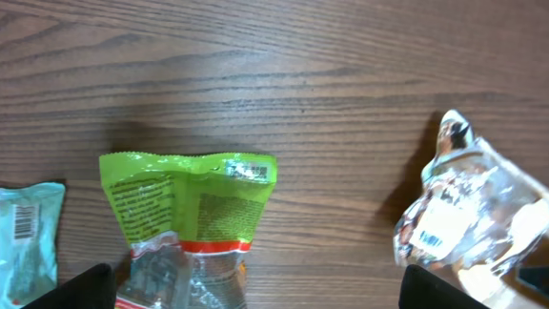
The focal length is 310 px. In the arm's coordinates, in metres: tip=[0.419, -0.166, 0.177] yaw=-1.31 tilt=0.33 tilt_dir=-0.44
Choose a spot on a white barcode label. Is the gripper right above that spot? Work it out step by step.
White barcode label: pixel (25, 213)
Where the gripper would land: (208, 171)
Error right in the image ≈ -0.137 m
Error up in the image ≈ -0.025 m
Image right, in the arm's axes = (cos(yaw), sin(yaw)) = (cos(-1.31), sin(-1.31)) = (0.258, -0.966)
Image up, in the arm's axes = (-sin(yaw), cos(yaw)) = (0.966, 0.258)
Move = error right * image right + error up * image up = -0.137 * (0.258, -0.966) + (-0.025) * (0.966, 0.258) = (-0.059, 0.126) m
New position = tip + move = (0.419, -0.166) + (-0.059, 0.126) = (0.360, -0.040) m
Length of the move = sqrt((-0.059)^2 + 0.126^2) = 0.139 m
Lined up (within 0.02 m)? 0.139 >= 0.02, so no
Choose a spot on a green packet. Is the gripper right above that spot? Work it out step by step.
Green packet: pixel (188, 200)
Where the gripper would land: (208, 171)
Error right in the image ≈ -0.018 m
Error up in the image ≈ -0.019 m
Image right, in the arm's axes = (cos(yaw), sin(yaw)) = (cos(-1.31), sin(-1.31)) = (0.258, -0.966)
Image up, in the arm's axes = (-sin(yaw), cos(yaw)) = (0.966, 0.258)
Move = error right * image right + error up * image up = -0.018 * (0.258, -0.966) + (-0.019) * (0.966, 0.258) = (-0.023, 0.012) m
New position = tip + move = (0.419, -0.166) + (-0.023, 0.012) = (0.396, -0.154) m
Length of the move = sqrt((-0.023)^2 + 0.012^2) = 0.026 m
Lined up (within 0.02 m)? 0.026 >= 0.02, so no
